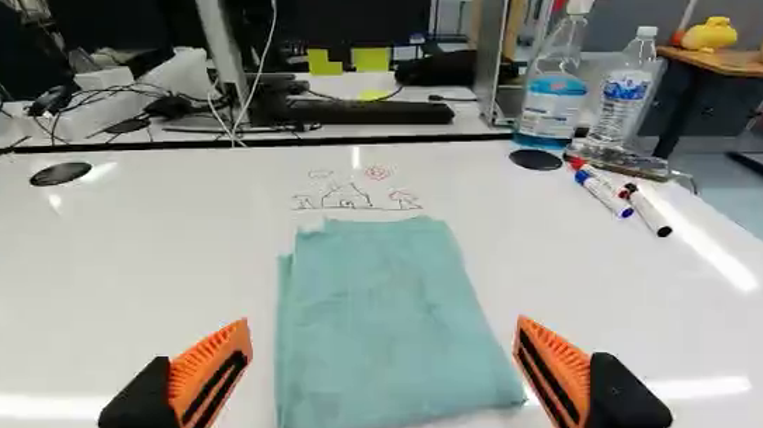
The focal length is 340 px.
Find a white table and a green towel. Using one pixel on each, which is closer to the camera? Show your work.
White table: pixel (100, 298), depth ≈ 33.6 cm
Green towel: pixel (380, 327), depth ≈ 29.8 cm
Compare the depths: 29.8 < 33.6
Closer: green towel
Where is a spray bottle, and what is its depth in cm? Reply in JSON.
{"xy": [557, 80], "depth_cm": 57.6}
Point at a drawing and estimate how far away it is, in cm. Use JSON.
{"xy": [353, 195], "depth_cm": 50.8}
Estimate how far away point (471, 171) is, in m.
0.570
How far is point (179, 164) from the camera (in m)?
0.592
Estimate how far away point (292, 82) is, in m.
0.965
